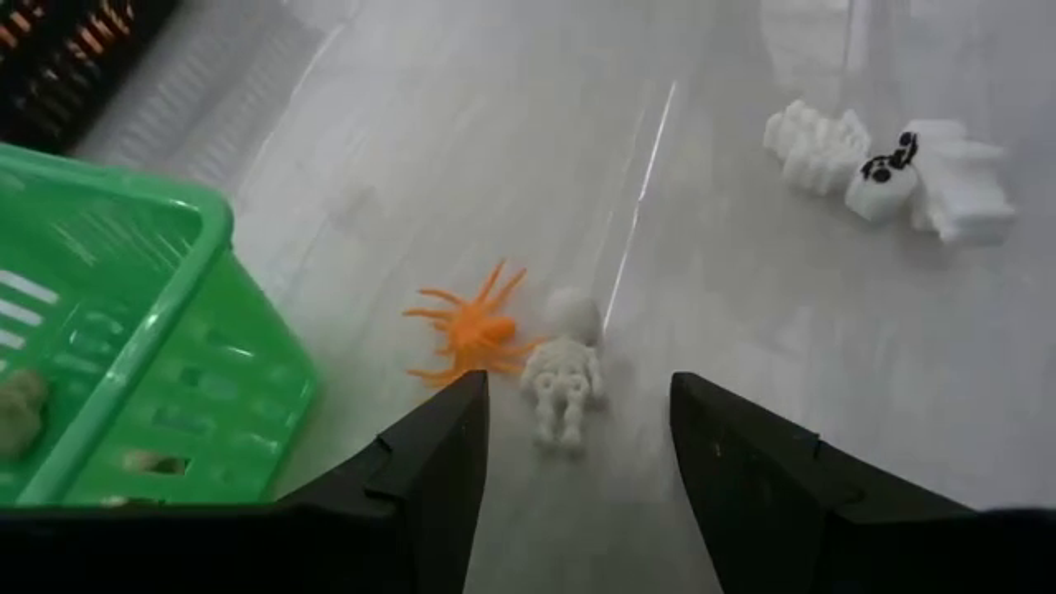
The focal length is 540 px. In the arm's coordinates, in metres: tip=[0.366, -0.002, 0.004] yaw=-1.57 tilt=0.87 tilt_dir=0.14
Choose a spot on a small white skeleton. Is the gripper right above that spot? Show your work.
Small white skeleton: pixel (563, 373)
Going straight down, the gripper lands at: (582, 396)
Error right in the picture ~ -0.004 m
Error up in the picture ~ 0.005 m
Picture right, in the arm's axes = (cos(yaw), sin(yaw)) = (cos(-1.57), sin(-1.57)) = (0.001, -1.000)
Picture up, in the arm's axes = (-sin(yaw), cos(yaw)) = (1.000, 0.001)
Move = error right * picture right + error up * picture up = -0.004 * (0.001, -1.000) + 0.005 * (1.000, 0.001) = (0.005, 0.004) m
Goal = tip + move = (0.366, -0.002) + (0.005, 0.004) = (0.371, 0.002) m
Distance to move = sqrt(0.005**2 + 0.004**2) = 0.006 m
Lined up (within 0.02 m)? 0.006 < 0.02, so yes
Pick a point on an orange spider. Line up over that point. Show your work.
Orange spider: pixel (476, 329)
Going straight down, the gripper lands at: (582, 396)
Error right in the picture ~ -0.024 m
Error up in the picture ~ 0.019 m
Picture right, in the arm's axes = (cos(yaw), sin(yaw)) = (cos(-1.57), sin(-1.57)) = (0.001, -1.000)
Picture up, in the arm's axes = (-sin(yaw), cos(yaw)) = (1.000, 0.001)
Move = error right * picture right + error up * picture up = -0.024 * (0.001, -1.000) + 0.019 * (1.000, 0.001) = (0.019, 0.024) m
Goal = tip + move = (0.366, -0.002) + (0.019, 0.024) = (0.385, 0.022) m
Distance to move = sqrt(0.019**2 + 0.024**2) = 0.031 m
Lined up already (within 0.02 m)? 0.031 >= 0.02, so no
